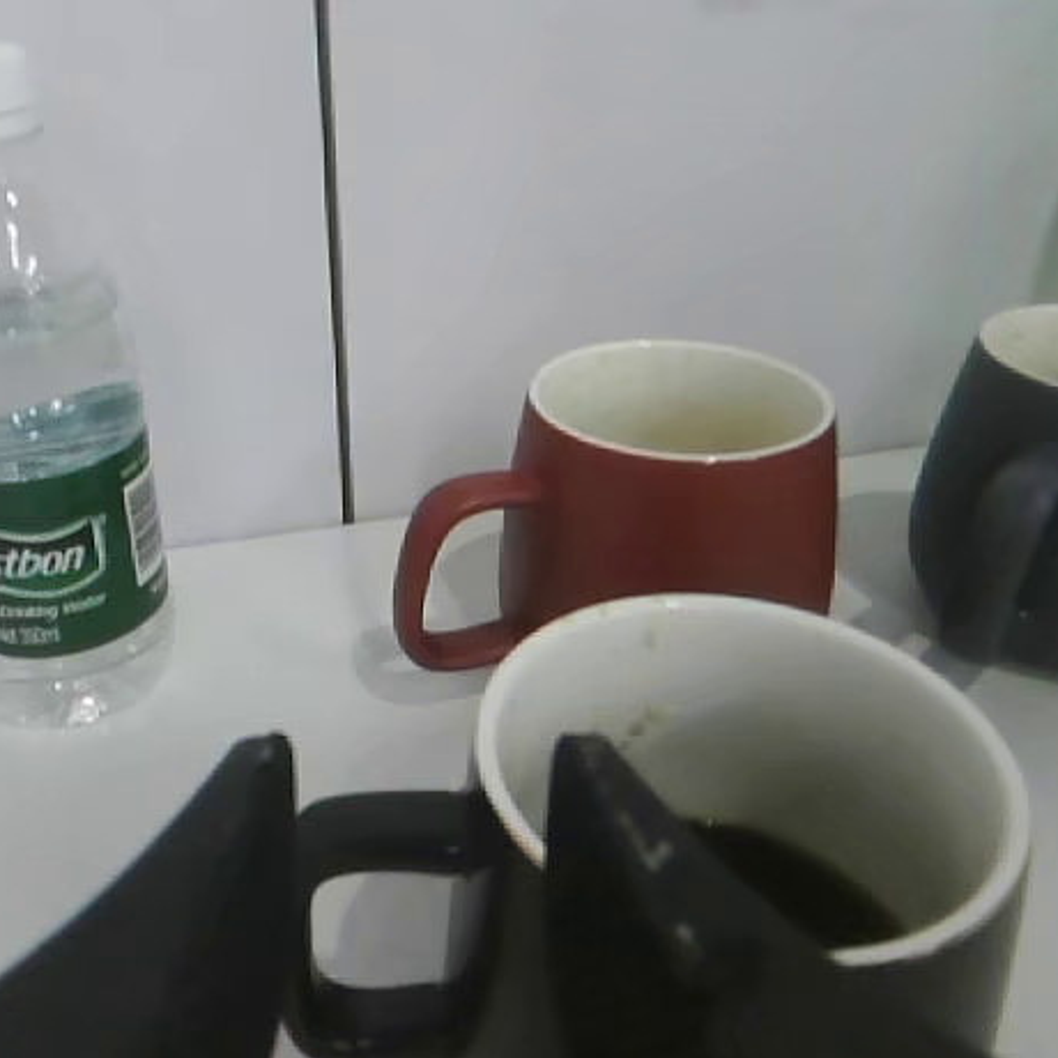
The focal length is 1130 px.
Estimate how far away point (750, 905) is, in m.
0.08
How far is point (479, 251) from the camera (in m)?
0.38
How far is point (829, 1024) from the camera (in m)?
0.07
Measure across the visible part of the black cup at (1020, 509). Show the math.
Actual size: about 10.8 cm
Opposite edges: (1020, 309), (1020, 661)
Size in the image = 661 - 309 = 352 px
